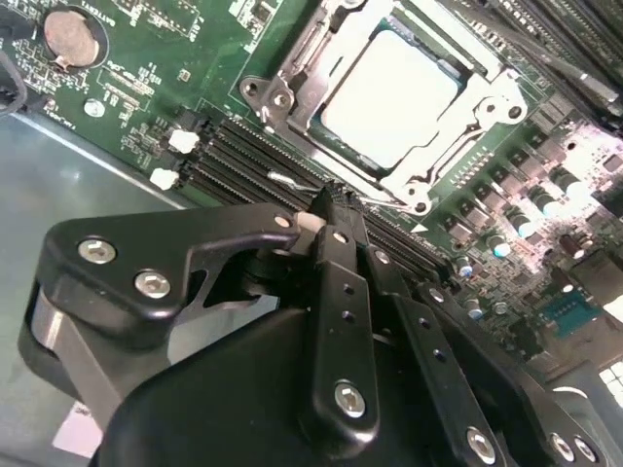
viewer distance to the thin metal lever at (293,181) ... 17.8 cm.
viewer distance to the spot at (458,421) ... 6.7 cm.
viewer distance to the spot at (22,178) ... 18.1 cm.
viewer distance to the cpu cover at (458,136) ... 16.0 cm.
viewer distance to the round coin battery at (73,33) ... 14.4 cm.
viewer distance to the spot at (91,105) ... 16.4 cm.
